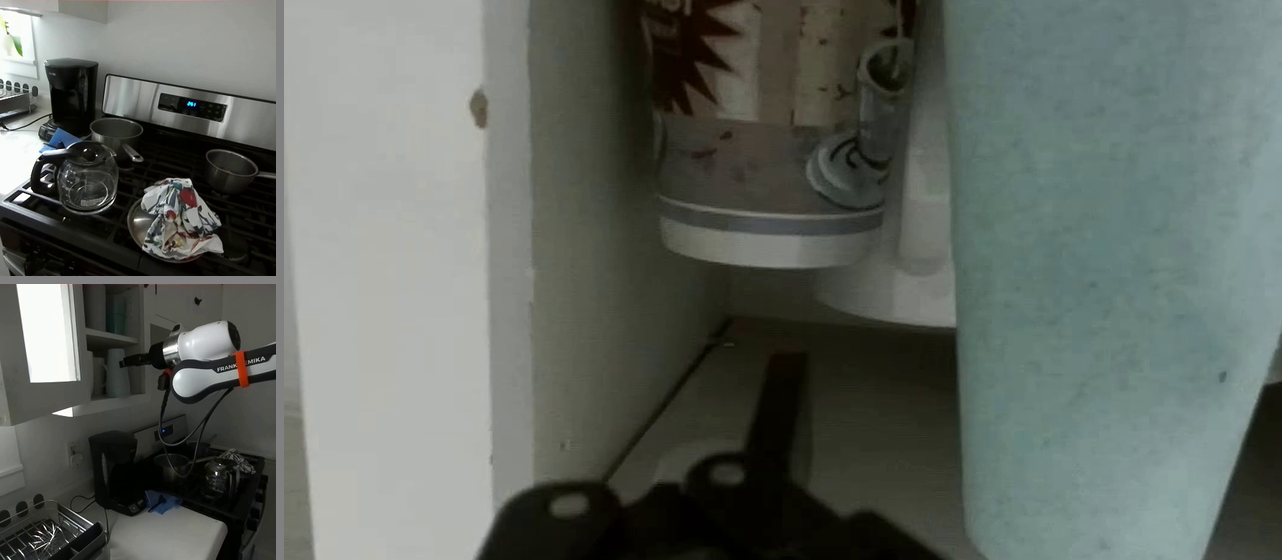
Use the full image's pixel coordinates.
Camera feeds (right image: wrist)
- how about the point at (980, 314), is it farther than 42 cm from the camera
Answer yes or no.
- No.
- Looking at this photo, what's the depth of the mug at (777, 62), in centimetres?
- ~23.5 cm.
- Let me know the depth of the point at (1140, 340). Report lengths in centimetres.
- ~15.9 cm.
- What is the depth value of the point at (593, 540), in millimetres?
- ~104 mm.
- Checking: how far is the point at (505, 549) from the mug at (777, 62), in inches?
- ~6.4 in.
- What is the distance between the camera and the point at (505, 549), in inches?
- ~4.0 in.
